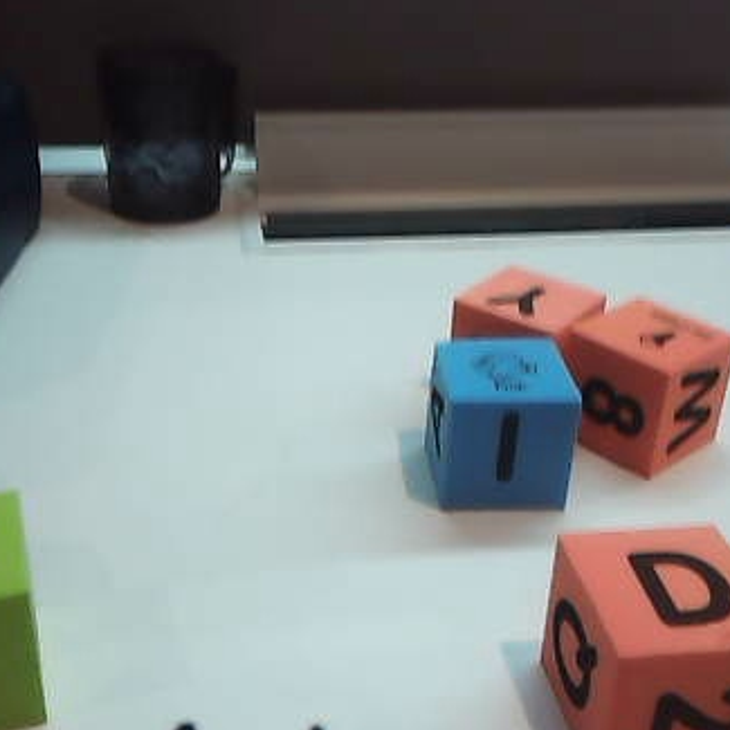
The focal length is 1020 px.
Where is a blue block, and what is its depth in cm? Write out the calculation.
Pixel: (502, 423)
Endpoints: (501, 505), (504, 339)
Apparent size = √((504 − 501)² + (505 − 339)²) = 166 px
Physical size ≈ 6.7 cm
Distance = focal length × physical size ÷ apparent size = 1020 × 6.7 ÷ 166 = 41.2 cm
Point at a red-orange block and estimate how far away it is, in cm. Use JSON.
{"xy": [668, 657], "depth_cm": 26.7}
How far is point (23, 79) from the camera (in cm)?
68.9
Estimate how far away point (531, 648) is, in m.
0.337
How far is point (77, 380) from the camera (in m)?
0.484
